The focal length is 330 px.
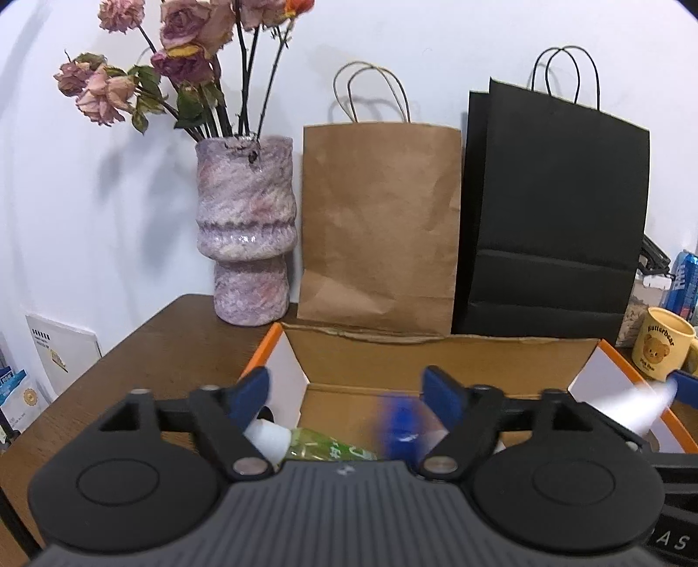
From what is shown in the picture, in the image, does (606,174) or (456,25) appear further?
(456,25)

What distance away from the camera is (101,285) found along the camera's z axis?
1.893 ft

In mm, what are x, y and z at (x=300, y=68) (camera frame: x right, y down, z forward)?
(-68, -323, 389)

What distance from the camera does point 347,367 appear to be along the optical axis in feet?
0.971

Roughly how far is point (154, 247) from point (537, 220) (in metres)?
0.610

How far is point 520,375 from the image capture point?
11.22 inches

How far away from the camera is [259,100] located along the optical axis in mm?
412

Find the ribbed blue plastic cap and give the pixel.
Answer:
[399,425]

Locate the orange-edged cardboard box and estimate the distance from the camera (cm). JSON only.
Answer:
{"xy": [436, 353], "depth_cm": 28.3}

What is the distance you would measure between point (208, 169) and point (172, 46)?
0.511 feet

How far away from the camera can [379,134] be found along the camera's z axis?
14.57 inches

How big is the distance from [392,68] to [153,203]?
0.455m

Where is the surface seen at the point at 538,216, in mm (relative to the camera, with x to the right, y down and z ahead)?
(221, -87, 324)

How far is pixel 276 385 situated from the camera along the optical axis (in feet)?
0.796

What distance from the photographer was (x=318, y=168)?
40.6 centimetres

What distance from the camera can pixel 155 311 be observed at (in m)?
0.576

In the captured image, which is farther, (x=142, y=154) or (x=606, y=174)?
(x=142, y=154)

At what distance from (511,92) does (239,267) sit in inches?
15.41

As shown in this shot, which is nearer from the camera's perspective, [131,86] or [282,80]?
[131,86]
